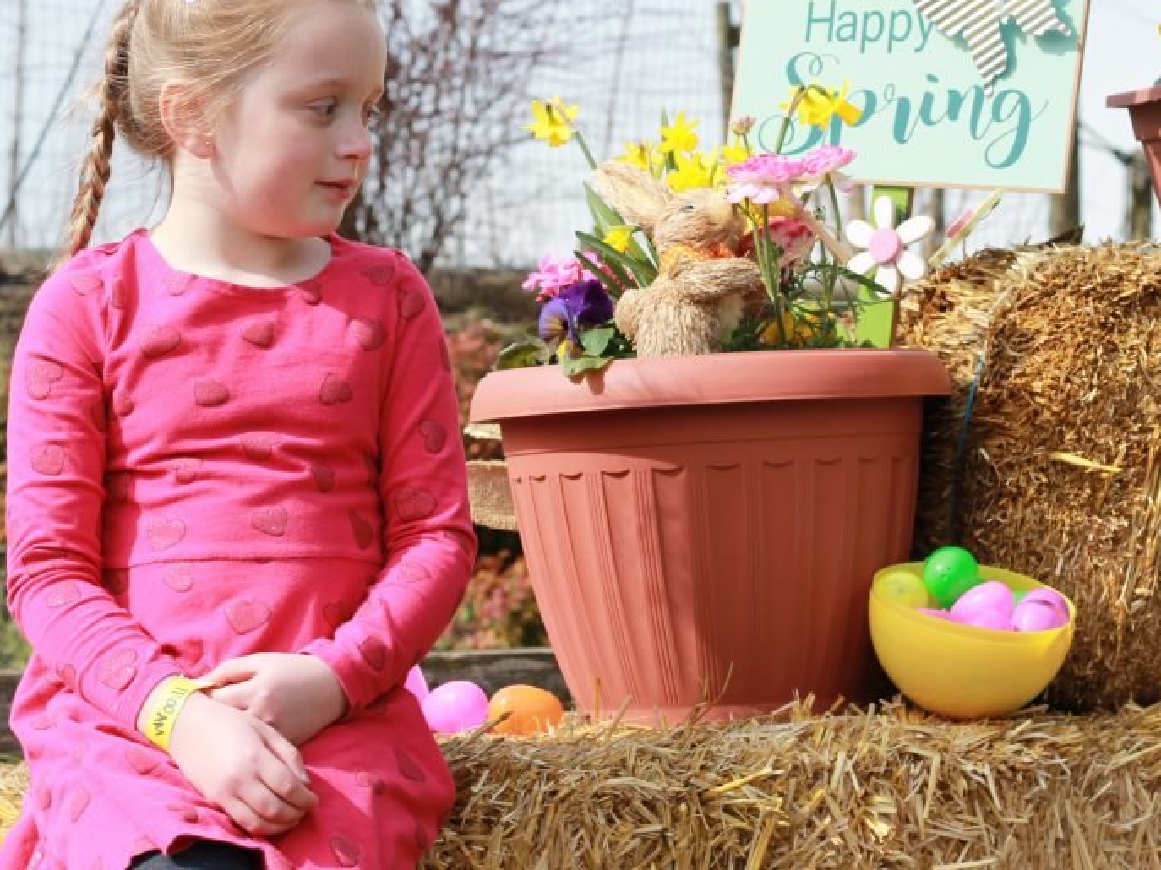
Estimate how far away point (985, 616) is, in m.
2.174
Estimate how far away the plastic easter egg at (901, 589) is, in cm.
221.7
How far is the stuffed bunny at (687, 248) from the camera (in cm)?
226.0
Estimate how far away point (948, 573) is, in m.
2.240
